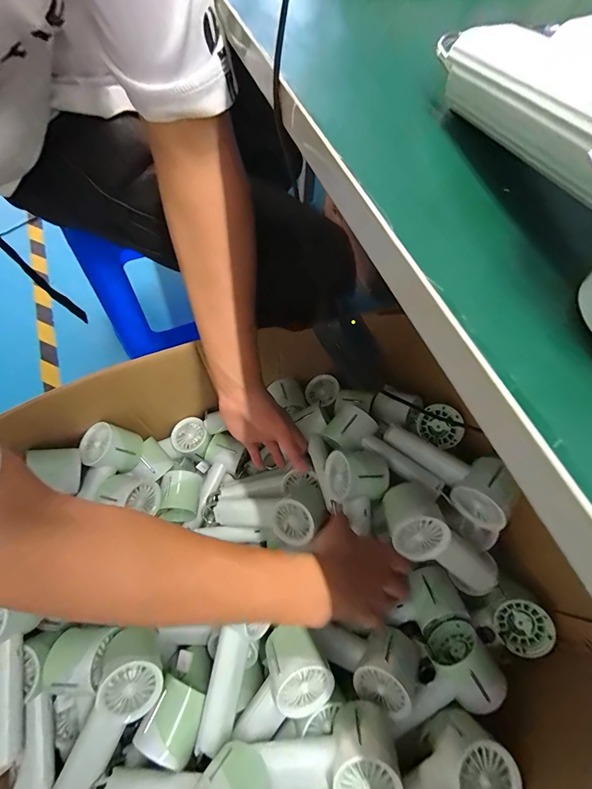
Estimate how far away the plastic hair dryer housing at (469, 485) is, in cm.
43.9
